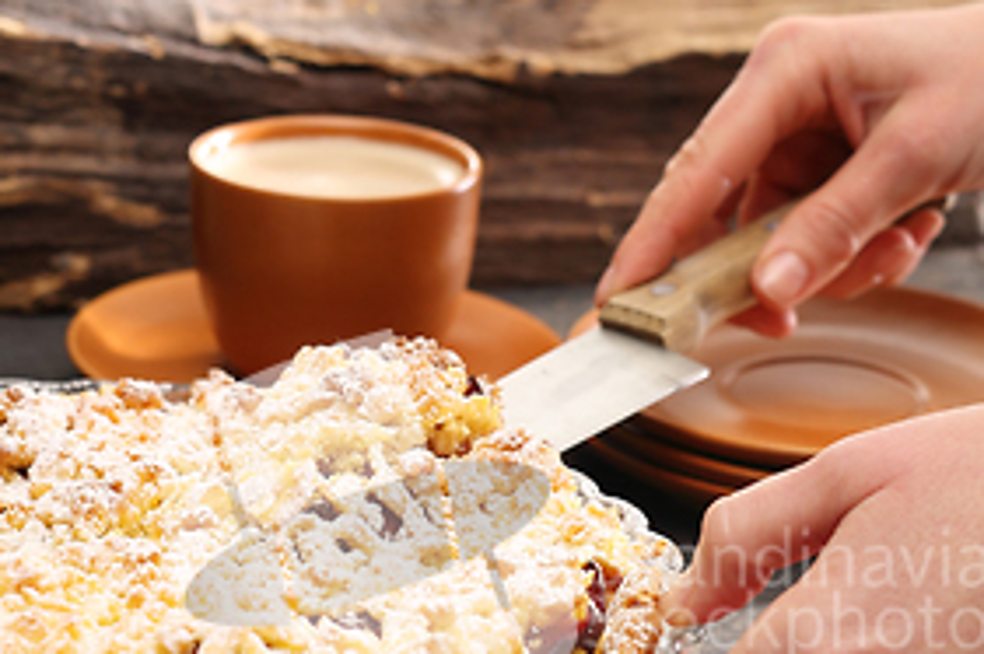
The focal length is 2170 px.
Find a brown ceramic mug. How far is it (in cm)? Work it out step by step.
Pixel: (330, 232)
Edge pixels: (197, 253), (477, 204)
Apparent span = sqrt((477 - 197)^2 + (253 - 204)^2) = 284 px
Physical span: about 8.2 cm
Distance = focal length * physical span / apparent span = 2170 * 8.2 / 284 = 62.7 cm
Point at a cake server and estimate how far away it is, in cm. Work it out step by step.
Pixel: (635, 344)
Edge pixels: (523, 428), (782, 215)
Apparent span = sqrt((782 - 523)^2 + (428 - 215)^2) = 335 px
Physical span: about 8.9 cm
Distance = focal length * physical span / apparent span = 2170 * 8.9 / 335 = 57.7 cm
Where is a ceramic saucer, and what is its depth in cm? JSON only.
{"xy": [859, 375], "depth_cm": 65.9}
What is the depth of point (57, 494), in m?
0.499
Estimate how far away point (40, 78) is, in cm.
68.0
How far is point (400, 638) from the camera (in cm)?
47.2
